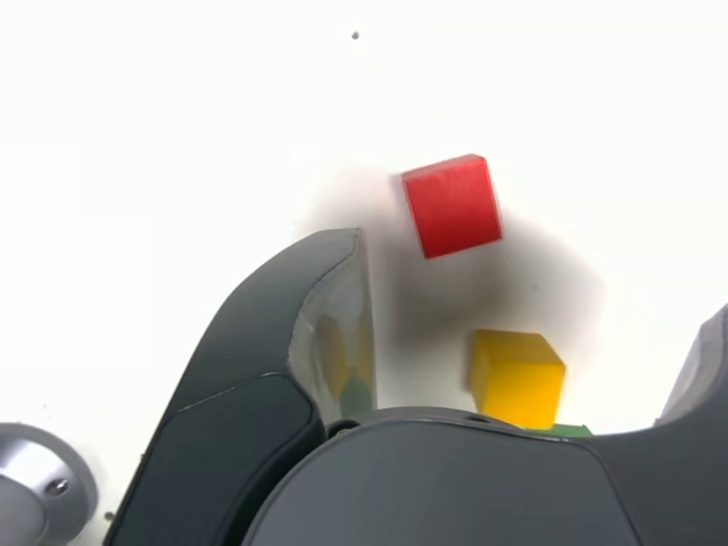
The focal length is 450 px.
Prompt: Is the separation between the point at (x=347, y=221) and the camera under 17cm?
Response: No.

Prompt: Work out which of the point at (x=462, y=238) and the point at (x=32, y=327) is closer to the camera.
Response: The point at (x=462, y=238).

Prompt: From where this photo was taken, how far away is the point at (x=528, y=182)? Round it.
Response: 24cm.

